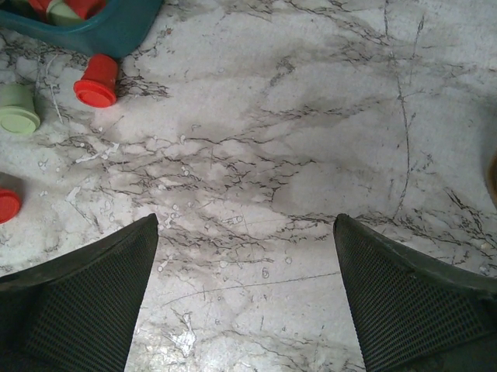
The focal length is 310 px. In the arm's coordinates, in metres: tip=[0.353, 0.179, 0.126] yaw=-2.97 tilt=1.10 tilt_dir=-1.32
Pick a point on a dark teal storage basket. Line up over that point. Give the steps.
Dark teal storage basket: pixel (112, 32)
Where the gripper would land: (264, 237)
Offset right in the image ≈ -0.124 m
Offset up in the image ≈ 0.174 m
Image right, in the arm's axes = (cos(yaw), sin(yaw)) = (cos(-2.97), sin(-2.97)) = (-0.985, -0.171)
Image up, in the arm's axes = (-sin(yaw), cos(yaw)) = (0.171, -0.985)
Move = offset right * image right + offset up * image up = -0.124 * (-0.985, -0.171) + 0.174 * (0.171, -0.985) = (0.152, -0.150) m
Goal = tip + move = (0.353, 0.179) + (0.152, -0.150) = (0.505, 0.029) m
Length of the move = sqrt(0.152^2 + (-0.150)^2) = 0.214 m
Lined up before the move (within 0.02 m)? 0.214 >= 0.02, so no
